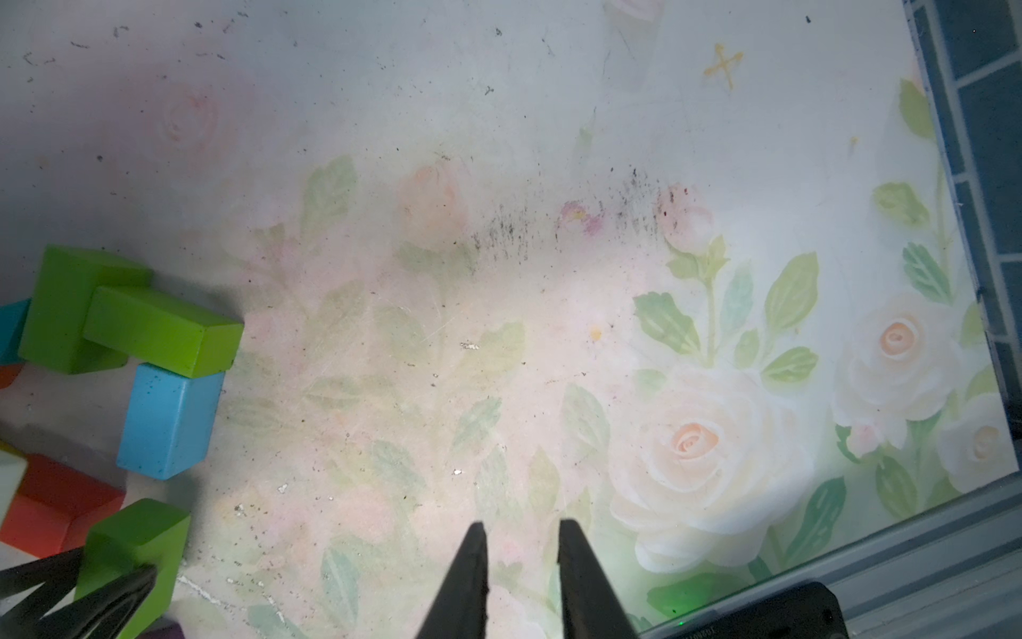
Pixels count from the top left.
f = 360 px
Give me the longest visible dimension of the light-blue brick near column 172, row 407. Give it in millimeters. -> 58
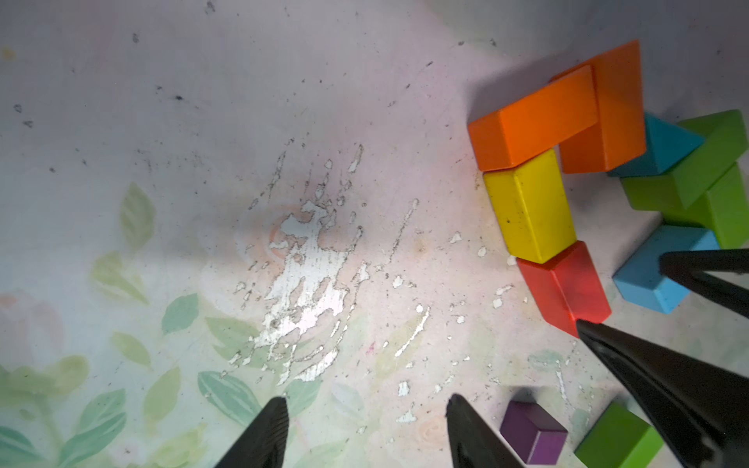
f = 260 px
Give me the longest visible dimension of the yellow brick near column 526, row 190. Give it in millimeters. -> 58
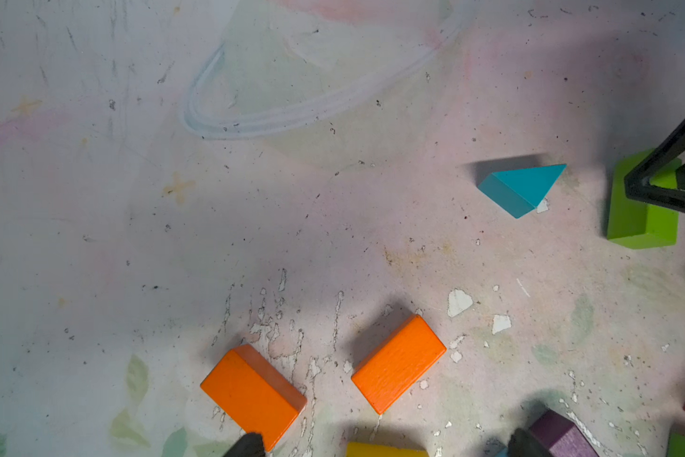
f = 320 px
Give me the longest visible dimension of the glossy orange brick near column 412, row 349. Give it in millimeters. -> 58
